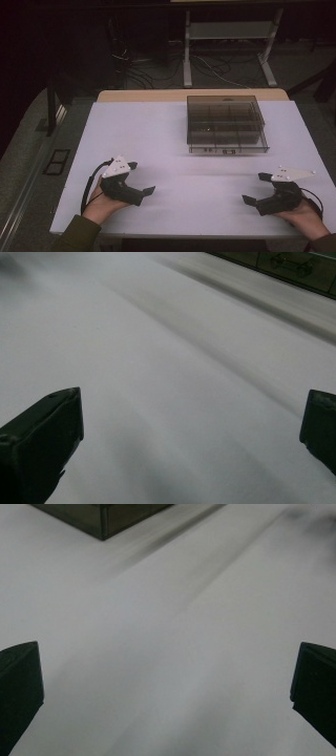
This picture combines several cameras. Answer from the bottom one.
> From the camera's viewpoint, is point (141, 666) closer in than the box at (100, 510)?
Yes.
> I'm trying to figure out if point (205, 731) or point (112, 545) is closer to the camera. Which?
Point (205, 731).
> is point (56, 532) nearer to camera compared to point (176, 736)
No.
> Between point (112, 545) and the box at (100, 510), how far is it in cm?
3.6 centimetres.
